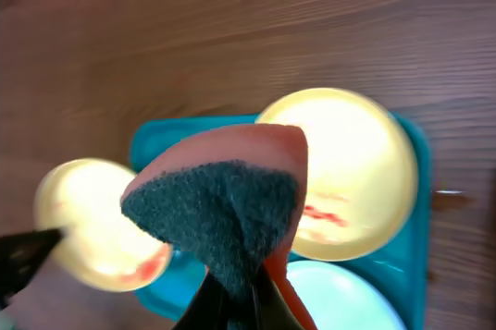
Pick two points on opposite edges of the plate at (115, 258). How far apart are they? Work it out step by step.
Physical span ≈ 18.2 cm
Opposite edges: (67, 162), (130, 289)
Span in pixels = √((130 - 67)² + (289 - 162)²) = 142 px
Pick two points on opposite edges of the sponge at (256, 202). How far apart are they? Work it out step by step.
Physical span ≈ 3.5 cm
Opposite edges: (196, 256), (289, 173)
Span in pixels = √((289 - 196)² + (256 - 173)²) = 125 px
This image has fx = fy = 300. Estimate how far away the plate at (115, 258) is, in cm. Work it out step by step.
Distance = focal length · physical span / span in pixels = 300 · 18.2 / 142 = 38.5 cm
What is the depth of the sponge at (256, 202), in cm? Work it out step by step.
Distance = focal length · physical span / span in pixels = 300 · 3.5 / 125 = 8.4 cm
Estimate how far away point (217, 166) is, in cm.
8.5
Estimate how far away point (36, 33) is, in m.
0.667
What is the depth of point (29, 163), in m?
0.697
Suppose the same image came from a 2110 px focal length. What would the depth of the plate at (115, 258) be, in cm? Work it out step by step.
Distance = focal length · physical span / span in pixels = 2110 · 18.2 / 142 = 270.4 cm
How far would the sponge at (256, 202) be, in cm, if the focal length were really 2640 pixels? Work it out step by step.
Distance = focal length · physical span / span in pixels = 2640 · 3.5 / 125 = 73.9 cm
